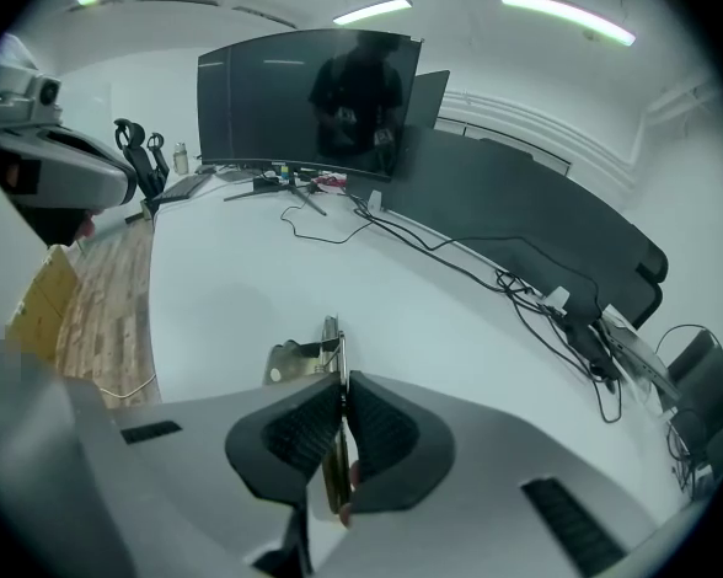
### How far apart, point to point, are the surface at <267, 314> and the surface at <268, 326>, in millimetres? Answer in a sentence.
The 3D distance between the surface at <267, 314> and the surface at <268, 326> comes to 19 mm.

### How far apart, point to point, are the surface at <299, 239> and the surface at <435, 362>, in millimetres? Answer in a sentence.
The 3D distance between the surface at <299, 239> and the surface at <435, 362> comes to 311 mm.

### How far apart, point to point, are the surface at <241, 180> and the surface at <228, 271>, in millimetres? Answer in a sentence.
The 3D distance between the surface at <241, 180> and the surface at <228, 271> comes to 670 mm.

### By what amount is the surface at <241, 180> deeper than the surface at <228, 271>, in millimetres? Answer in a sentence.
The surface at <241, 180> is farther from the camera than the surface at <228, 271> by 393 mm.

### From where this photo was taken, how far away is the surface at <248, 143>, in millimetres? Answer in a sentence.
From the look of it, the surface at <248, 143> is 383 mm from the camera.

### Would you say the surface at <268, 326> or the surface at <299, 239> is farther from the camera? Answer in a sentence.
Of the pair the surface at <268, 326> and the surface at <299, 239>, the one farther out is the surface at <299, 239>.

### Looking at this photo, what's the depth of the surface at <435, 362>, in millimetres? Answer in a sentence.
The distance from the camera to the surface at <435, 362> is 201 mm.

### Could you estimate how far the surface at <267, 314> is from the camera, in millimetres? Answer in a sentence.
The distance from the camera to the surface at <267, 314> is 208 mm.

